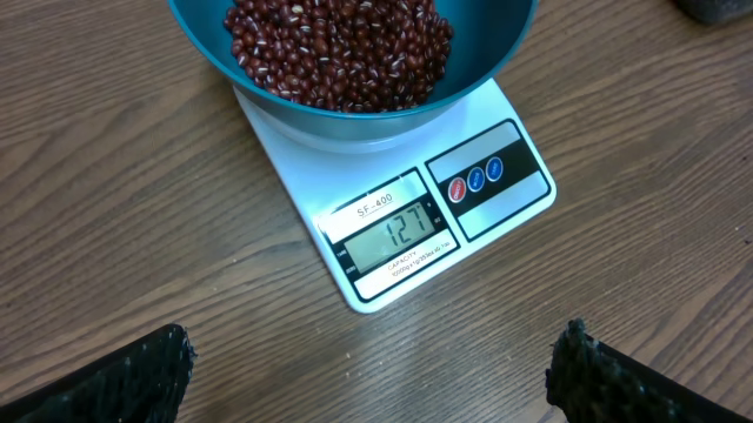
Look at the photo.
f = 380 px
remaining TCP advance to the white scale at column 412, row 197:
13.8 centimeters
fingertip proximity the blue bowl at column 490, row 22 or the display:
The display
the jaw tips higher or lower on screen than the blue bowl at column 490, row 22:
Lower
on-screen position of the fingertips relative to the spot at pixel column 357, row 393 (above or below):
Above
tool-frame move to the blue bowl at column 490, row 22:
Right by 6.0 centimeters, then up by 7.4 centimeters, then forward by 15.8 centimeters
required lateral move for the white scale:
Right
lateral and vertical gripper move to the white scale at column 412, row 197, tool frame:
Right by 2.1 centimeters, then down by 2.0 centimeters
